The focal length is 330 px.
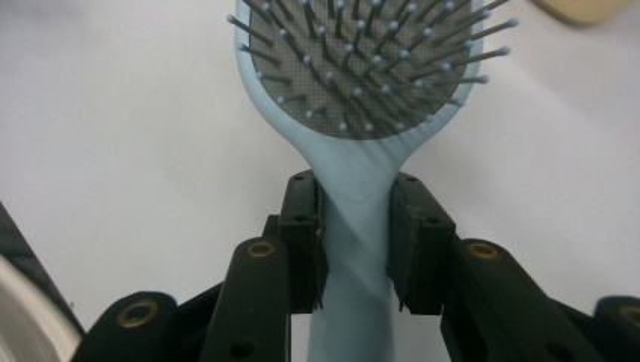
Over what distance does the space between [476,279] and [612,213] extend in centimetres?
17.0

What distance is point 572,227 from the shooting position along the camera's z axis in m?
0.17

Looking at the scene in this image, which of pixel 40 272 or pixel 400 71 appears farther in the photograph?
pixel 40 272

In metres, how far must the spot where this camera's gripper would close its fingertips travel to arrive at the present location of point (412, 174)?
0.08

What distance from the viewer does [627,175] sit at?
18.1 centimetres

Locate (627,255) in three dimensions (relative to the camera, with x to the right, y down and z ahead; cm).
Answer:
(15.8, 3.9, 16.7)

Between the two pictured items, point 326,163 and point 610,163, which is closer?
point 326,163

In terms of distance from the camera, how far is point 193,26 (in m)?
0.21

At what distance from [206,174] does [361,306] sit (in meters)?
0.12

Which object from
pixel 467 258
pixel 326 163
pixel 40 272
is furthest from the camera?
pixel 40 272

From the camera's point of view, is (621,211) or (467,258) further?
(621,211)

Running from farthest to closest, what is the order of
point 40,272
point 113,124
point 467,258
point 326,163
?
point 113,124 > point 40,272 > point 326,163 > point 467,258

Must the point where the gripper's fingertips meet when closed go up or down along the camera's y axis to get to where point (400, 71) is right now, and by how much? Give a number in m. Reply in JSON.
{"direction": "up", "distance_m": 0.034}

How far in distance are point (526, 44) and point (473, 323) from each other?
0.692 ft

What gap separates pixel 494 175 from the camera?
0.18 metres

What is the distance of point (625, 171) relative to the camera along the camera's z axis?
18.1 centimetres

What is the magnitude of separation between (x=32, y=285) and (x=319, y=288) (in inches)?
7.96

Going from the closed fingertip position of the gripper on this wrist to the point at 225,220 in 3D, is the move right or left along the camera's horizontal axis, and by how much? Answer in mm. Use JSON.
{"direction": "left", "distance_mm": 58}

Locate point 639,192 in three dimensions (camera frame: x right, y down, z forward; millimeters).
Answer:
(174, 6, 177)

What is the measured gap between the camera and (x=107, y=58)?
0.669ft

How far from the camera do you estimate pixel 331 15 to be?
0.08m

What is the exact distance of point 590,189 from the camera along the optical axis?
17.8cm

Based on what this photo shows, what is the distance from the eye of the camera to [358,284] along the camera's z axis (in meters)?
0.09

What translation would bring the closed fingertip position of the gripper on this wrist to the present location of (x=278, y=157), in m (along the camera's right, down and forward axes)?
(-0.032, -0.019, 0.071)

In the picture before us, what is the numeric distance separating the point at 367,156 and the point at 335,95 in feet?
0.06

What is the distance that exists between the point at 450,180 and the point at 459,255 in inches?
4.73

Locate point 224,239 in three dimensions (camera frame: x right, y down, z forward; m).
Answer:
(-0.049, 0.030, 0.170)
